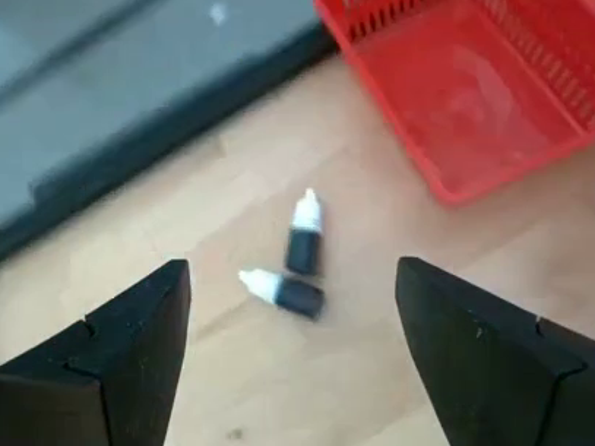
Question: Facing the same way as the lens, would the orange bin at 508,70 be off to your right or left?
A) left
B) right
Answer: B) right

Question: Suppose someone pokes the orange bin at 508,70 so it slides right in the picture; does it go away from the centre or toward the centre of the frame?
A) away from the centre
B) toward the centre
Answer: A) away from the centre

